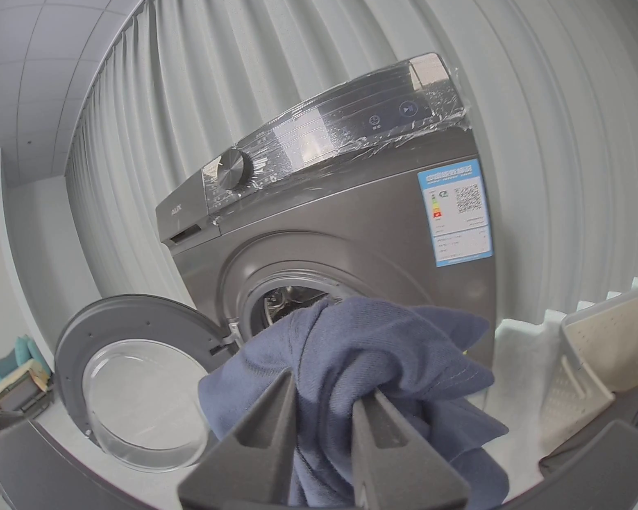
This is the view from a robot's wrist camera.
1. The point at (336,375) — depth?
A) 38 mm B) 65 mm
B)
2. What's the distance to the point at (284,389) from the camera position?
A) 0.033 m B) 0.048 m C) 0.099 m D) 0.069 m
D)
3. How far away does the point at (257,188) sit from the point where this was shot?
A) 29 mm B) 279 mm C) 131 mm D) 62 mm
B)
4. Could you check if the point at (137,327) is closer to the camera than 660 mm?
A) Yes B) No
A)
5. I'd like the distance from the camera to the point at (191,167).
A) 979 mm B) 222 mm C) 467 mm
A)
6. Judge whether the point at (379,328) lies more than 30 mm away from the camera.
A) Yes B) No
A)
